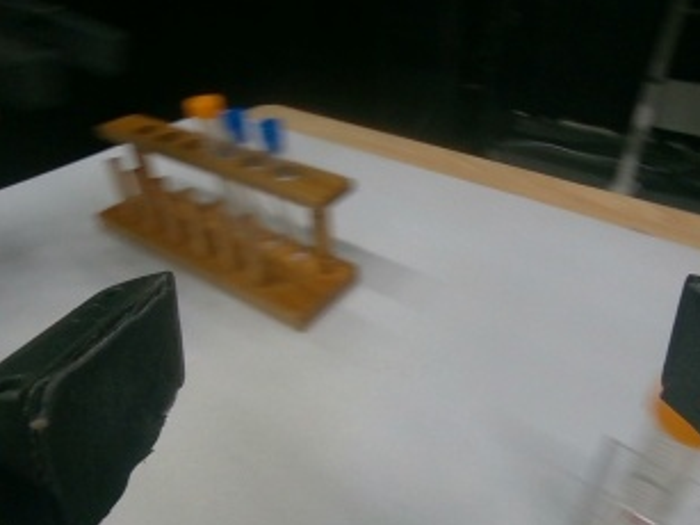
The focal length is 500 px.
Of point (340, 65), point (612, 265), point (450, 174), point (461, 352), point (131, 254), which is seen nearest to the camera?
point (461, 352)

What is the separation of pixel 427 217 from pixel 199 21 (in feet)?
3.310

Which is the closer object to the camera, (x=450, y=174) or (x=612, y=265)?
(x=612, y=265)

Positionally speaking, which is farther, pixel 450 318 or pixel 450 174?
pixel 450 174

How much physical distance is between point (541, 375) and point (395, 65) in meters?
1.483

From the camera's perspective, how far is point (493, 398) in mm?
283

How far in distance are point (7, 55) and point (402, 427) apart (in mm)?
262

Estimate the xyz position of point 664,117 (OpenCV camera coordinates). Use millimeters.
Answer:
(993, -457, 1512)

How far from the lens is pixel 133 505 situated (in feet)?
0.801

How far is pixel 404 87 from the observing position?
1.627 m

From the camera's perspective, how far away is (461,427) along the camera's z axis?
10.59 inches

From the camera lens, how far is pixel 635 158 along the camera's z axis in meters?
1.567

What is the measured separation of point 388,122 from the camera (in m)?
1.720

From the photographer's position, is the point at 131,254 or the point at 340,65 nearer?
the point at 131,254

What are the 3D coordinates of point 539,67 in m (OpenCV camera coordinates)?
(0.794, -0.816, 2.036)

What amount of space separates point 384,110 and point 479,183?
1249 millimetres

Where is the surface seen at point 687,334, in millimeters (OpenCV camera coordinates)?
(56, 12, 79)

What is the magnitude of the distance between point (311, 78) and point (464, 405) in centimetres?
164.4

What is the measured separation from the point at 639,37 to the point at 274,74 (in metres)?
1.373

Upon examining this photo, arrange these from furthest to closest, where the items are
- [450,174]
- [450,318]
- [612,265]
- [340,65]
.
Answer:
[340,65] > [450,174] > [612,265] > [450,318]

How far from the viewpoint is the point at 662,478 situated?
14.9 centimetres

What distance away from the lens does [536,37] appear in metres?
1.965

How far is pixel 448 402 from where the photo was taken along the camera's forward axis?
0.283 meters
